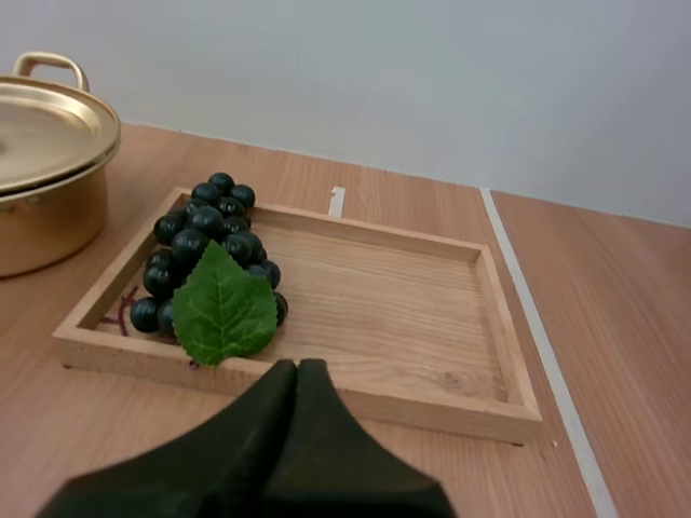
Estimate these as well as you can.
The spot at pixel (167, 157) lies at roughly 42.2 centimetres from the camera.
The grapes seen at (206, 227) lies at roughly 24.1 centimetres from the camera.
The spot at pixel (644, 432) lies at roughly 26.0 centimetres from the camera.
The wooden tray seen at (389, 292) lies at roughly 30.7 centimetres from the camera.
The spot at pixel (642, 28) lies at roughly 37.5 centimetres from the camera.
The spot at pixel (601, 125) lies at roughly 43.3 centimetres from the camera.
